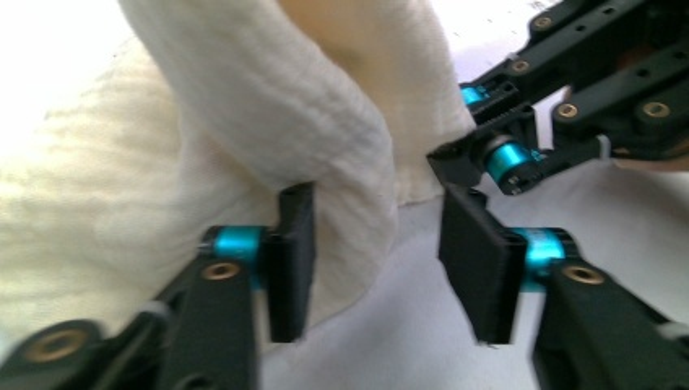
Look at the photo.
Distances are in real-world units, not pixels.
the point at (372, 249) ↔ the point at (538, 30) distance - 0.11 meters
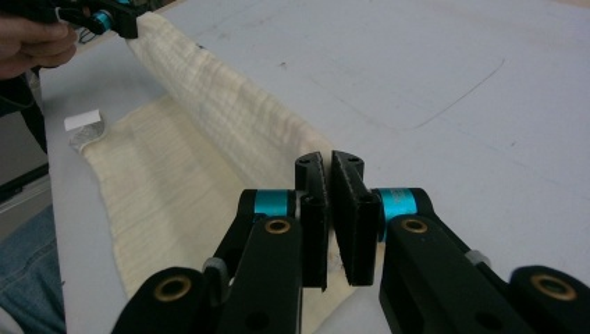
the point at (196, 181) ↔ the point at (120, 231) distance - 0.07 meters
